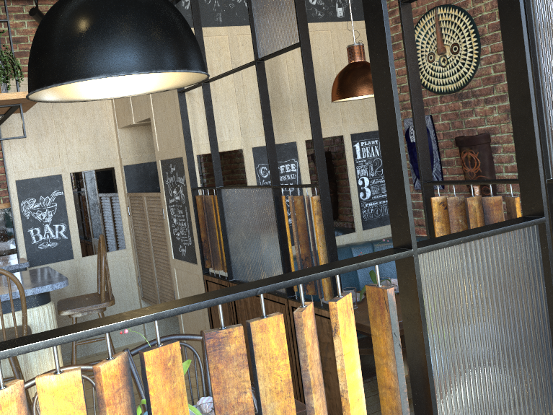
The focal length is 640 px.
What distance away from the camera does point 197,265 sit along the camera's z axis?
14.7ft

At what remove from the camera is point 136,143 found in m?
5.80

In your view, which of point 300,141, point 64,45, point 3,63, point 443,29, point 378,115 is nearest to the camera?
point 378,115

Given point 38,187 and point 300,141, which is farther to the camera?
point 38,187

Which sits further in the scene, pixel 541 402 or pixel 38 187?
pixel 38 187

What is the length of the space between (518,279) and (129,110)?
450 centimetres

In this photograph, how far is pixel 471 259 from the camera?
1.19 m

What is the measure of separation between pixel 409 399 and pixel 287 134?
199cm

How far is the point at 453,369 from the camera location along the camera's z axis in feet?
3.85

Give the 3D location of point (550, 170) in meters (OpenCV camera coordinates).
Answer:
(0.80, -0.11, 1.92)

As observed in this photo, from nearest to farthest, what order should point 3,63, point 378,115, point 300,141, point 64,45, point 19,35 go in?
point 378,115
point 64,45
point 3,63
point 300,141
point 19,35

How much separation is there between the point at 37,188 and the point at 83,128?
2.21ft

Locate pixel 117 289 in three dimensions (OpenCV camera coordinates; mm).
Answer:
(-1468, 751, 5818)

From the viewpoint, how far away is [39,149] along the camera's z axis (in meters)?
5.44

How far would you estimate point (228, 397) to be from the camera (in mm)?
961

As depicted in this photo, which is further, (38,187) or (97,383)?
(38,187)

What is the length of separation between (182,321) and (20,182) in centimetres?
189

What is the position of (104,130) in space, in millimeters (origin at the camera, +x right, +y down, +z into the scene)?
(-1578, -701, 5725)

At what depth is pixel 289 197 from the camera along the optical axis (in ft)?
10.6

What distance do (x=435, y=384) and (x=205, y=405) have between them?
1095 mm

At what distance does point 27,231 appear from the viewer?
17.8ft

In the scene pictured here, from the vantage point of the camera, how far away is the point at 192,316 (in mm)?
4753

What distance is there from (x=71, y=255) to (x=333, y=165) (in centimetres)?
249
